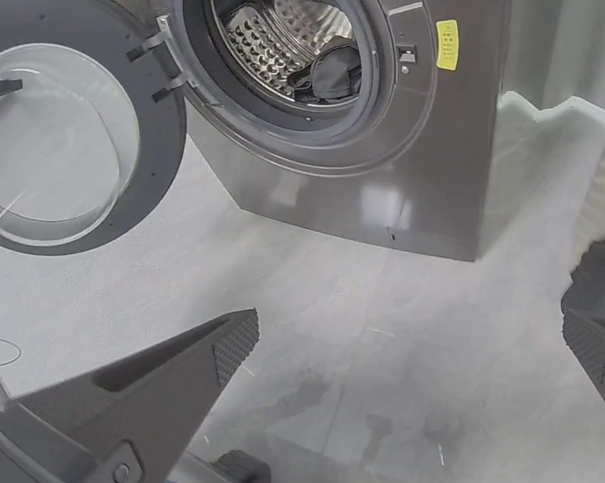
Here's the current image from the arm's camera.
Please tell me whether point column 350, row 55 or point column 527, row 250 is farther from the camera. -> Point column 527, row 250
Please tell me whether point column 296, row 270 or point column 555, row 252 is farther from the camera. -> Point column 296, row 270
Please tell me whether point column 446, row 389 or point column 441, row 80 is farther from the camera. -> Point column 446, row 389
camera to point column 447, row 320 distance pls
No need to be exact. -> 59 centimeters
From point column 555, row 252, how far is point column 296, row 270? No need to be exact. -> 57 centimeters
